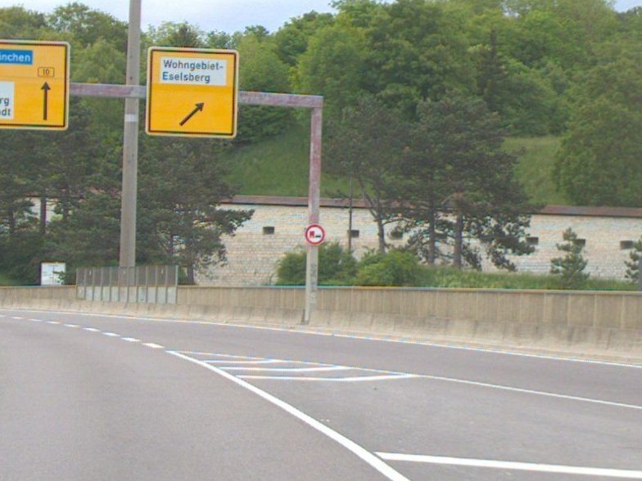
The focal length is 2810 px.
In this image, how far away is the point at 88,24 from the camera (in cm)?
7728

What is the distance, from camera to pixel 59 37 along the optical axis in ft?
253

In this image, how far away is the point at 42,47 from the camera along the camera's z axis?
7708 cm

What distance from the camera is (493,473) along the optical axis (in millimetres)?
21495

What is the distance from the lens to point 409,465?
22047mm

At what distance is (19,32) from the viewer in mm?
76953

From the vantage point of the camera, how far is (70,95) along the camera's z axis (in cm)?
7722
